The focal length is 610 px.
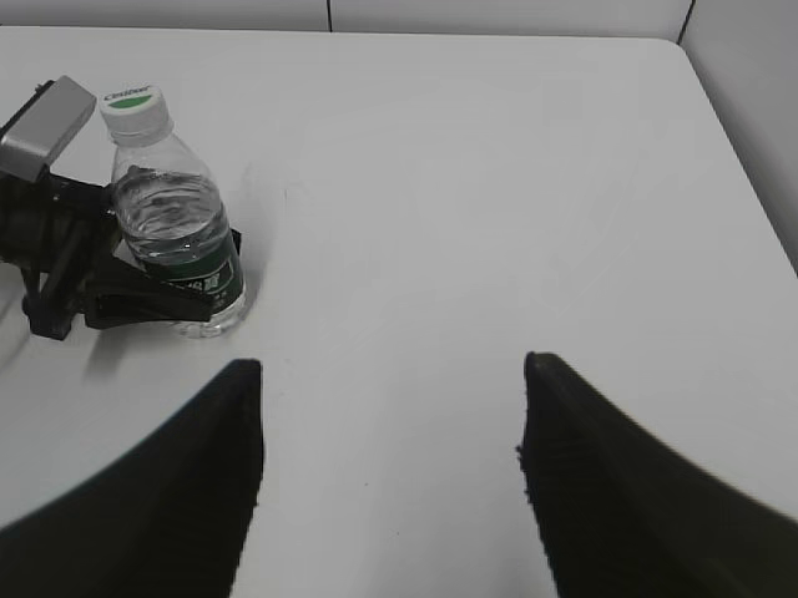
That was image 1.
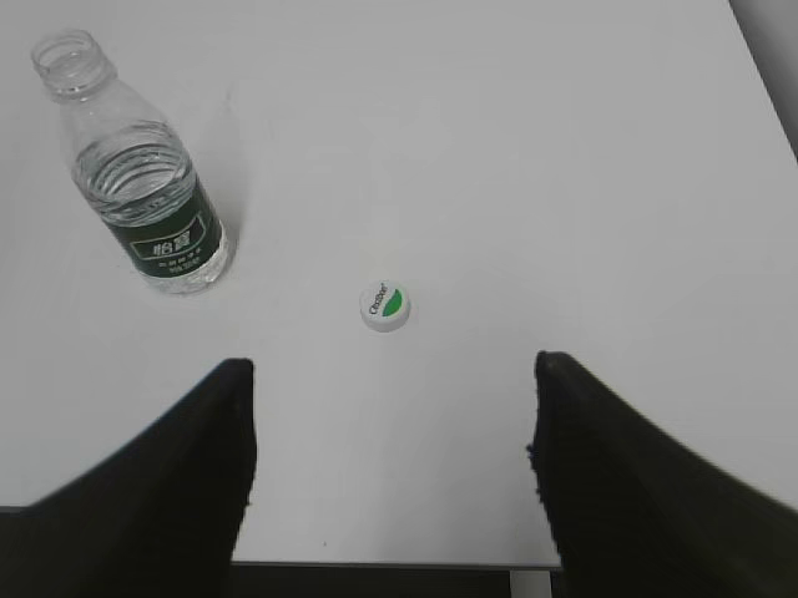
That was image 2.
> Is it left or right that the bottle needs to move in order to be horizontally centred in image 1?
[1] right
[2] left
[1]
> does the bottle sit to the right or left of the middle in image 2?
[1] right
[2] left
[2]
